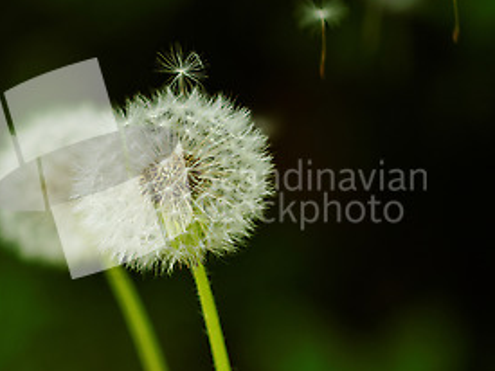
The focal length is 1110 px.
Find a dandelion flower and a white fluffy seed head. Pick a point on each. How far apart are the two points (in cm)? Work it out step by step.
Dandelion flower: at (81, 245), depth ≈ 24.9 cm
White fluffy seed head: at (179, 182), depth ≈ 23.4 cm
Gap across the image ≈ 2.6 cm
Depth gap = 24.9 − 23.4 = 1.5 cm
Distance = √(gap across the image² + depth gap²) = √(2.6² + 1.5²) = 3.0 cm
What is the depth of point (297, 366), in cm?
25.5
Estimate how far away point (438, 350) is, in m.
0.26
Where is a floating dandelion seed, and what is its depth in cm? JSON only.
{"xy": [321, 17], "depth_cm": 25.5}
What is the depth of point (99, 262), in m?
0.25
